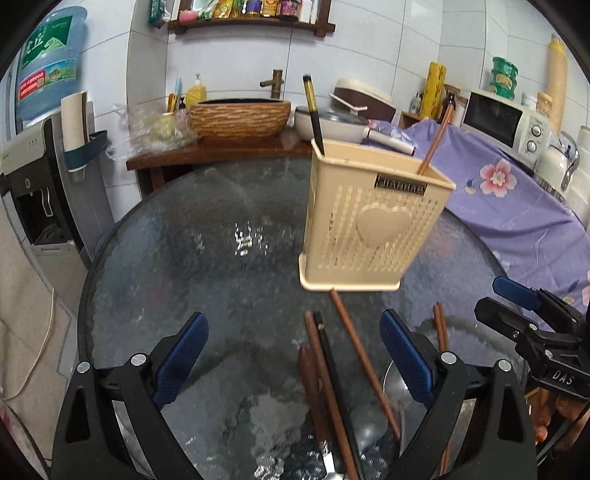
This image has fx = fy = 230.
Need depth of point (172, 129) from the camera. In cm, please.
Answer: 62.1 centimetres from the camera.
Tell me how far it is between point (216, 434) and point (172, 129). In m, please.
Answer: About 0.829 metres.
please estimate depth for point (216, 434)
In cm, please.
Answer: Estimated at 13.1 centimetres.
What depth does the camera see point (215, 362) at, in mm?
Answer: About 184 millimetres from the camera.
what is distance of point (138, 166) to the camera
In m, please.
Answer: Estimated at 0.589 metres.
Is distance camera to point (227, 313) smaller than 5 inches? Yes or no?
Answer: no
